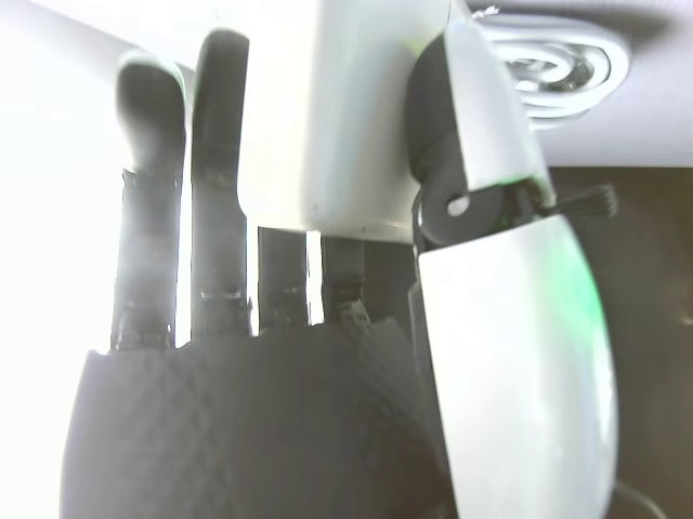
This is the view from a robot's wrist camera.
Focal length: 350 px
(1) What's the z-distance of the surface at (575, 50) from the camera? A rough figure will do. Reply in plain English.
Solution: About 0.17 m.
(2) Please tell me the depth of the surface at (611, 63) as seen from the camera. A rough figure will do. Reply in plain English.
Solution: That's 0.18 m.
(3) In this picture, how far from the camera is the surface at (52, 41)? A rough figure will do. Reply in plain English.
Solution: The camera is 0.26 m from the surface at (52, 41).
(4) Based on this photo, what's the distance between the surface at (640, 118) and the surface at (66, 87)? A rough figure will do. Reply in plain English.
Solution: It comes to 0.50 m.
